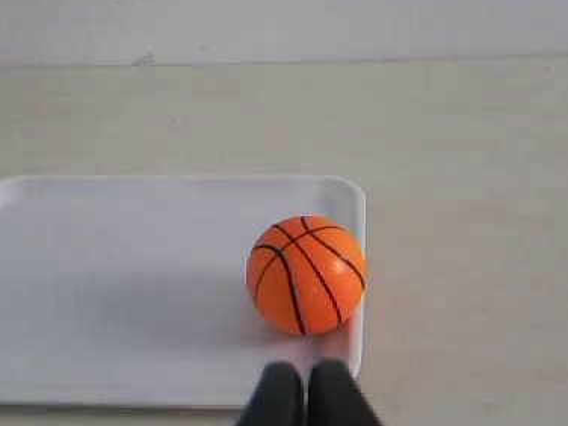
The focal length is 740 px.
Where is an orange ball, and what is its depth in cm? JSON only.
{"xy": [305, 275], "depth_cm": 34.9}
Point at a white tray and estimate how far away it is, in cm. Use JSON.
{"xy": [71, 293], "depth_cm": 42.6}
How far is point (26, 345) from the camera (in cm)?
39.5
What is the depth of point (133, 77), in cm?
67.4
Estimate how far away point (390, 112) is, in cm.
57.6
